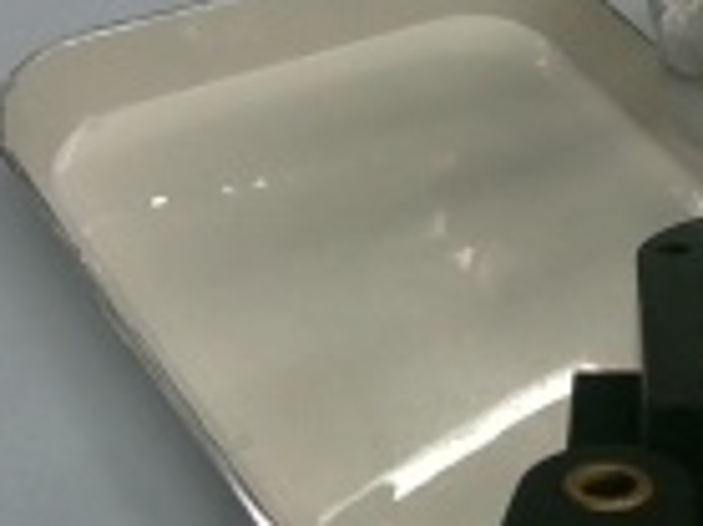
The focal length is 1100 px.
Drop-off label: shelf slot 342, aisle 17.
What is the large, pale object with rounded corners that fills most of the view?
It looks like a shallow plastic tray or container.

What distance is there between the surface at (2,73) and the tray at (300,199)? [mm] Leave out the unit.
75

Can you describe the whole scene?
A pale, shiny tray-like object with rounded corners sits on a plain grey-blue surface. Dark gripper parts, one with a brass-coloured ring, show at the lower right. Part of a pale or clear object is just visible in the top right corner.

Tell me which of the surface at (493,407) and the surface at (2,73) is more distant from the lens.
surface at (2,73)

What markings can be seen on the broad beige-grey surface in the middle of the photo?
It has a few small bright spots that look like reflections of light.

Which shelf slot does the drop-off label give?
Slot 342.

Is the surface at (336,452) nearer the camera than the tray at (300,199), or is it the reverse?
surface at (336,452)

